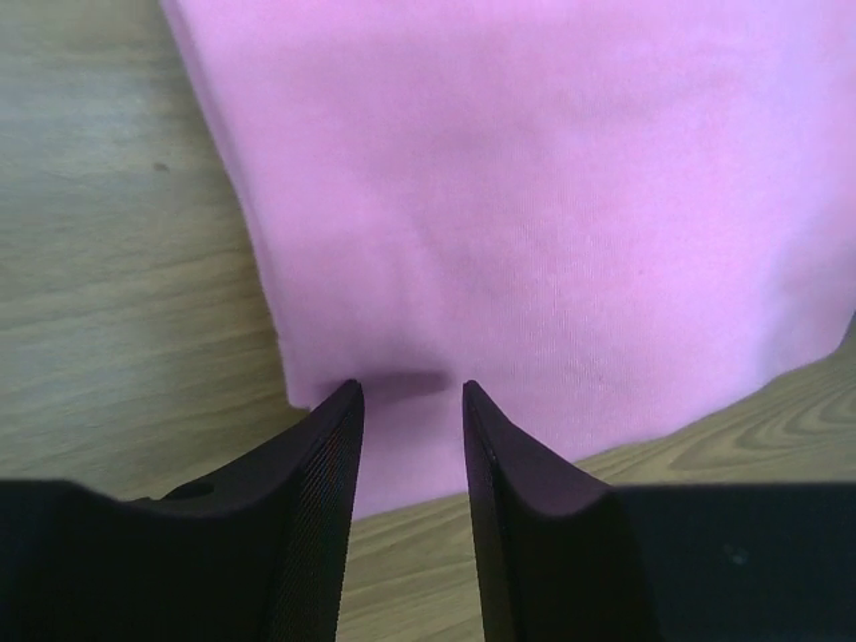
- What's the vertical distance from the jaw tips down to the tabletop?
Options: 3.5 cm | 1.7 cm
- 1.7 cm
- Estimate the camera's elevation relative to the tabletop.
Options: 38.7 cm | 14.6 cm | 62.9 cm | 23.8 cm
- 14.6 cm
